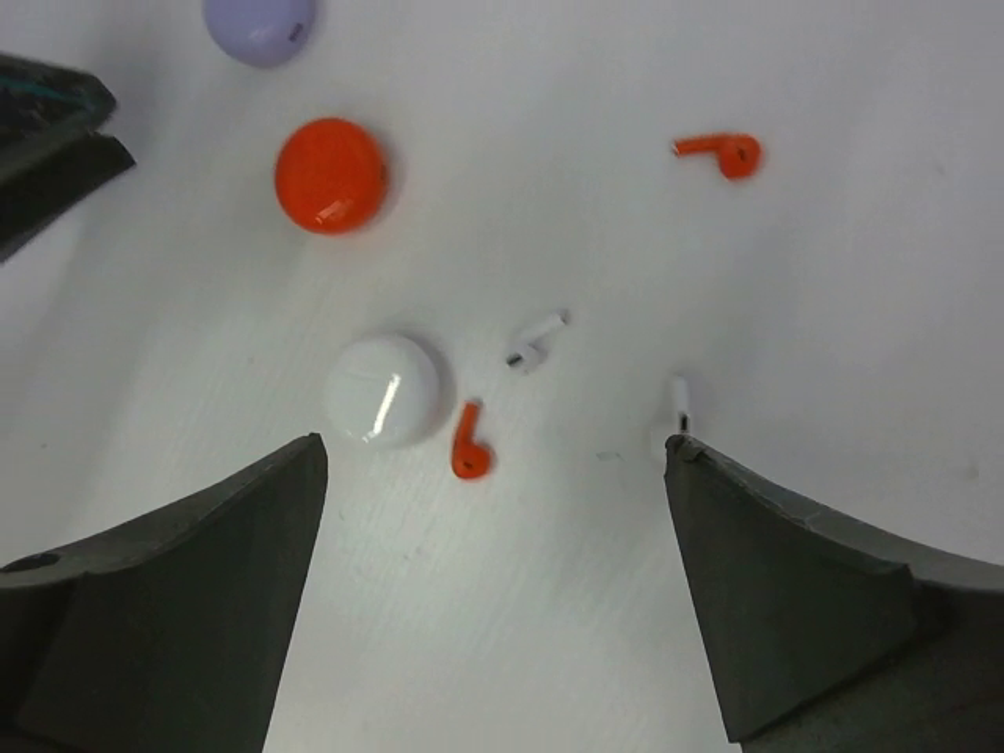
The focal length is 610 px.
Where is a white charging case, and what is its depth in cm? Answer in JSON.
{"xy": [380, 391], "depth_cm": 24.4}
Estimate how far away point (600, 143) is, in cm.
24.4
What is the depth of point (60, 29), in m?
0.31
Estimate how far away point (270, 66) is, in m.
0.28
